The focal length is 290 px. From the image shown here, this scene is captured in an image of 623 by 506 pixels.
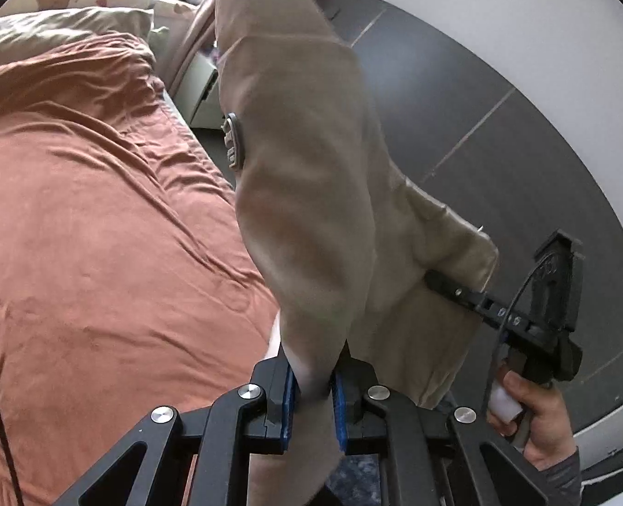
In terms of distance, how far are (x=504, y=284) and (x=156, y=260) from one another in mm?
1111

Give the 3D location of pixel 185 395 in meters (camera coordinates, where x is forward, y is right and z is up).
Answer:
(0.262, -0.138, -0.155)

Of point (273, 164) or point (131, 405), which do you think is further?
point (131, 405)

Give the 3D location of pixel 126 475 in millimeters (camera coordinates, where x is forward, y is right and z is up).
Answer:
(42, -45, -53)

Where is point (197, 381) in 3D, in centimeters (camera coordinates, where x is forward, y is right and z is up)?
(28.2, -12.9, -14.5)

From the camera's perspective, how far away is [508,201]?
0.859 meters

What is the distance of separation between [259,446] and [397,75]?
1.292m

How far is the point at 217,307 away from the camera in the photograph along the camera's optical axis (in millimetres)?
361

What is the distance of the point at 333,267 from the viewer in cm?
8.3

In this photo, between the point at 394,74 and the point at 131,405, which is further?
the point at 394,74

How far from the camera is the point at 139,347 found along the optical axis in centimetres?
26.2

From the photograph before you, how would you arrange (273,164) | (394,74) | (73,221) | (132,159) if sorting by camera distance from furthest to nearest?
(394,74) > (132,159) > (73,221) > (273,164)

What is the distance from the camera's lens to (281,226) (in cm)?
8.2

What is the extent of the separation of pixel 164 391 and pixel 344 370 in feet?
0.855

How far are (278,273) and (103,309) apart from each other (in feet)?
0.956

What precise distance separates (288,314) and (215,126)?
1379 mm

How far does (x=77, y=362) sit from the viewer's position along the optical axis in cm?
20.3

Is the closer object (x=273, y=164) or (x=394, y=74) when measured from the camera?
(x=273, y=164)

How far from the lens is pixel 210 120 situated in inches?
46.51

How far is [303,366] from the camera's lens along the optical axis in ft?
0.282

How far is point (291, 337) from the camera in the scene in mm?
85

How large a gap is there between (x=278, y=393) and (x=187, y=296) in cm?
30.8

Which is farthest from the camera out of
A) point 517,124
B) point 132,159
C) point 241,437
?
point 517,124
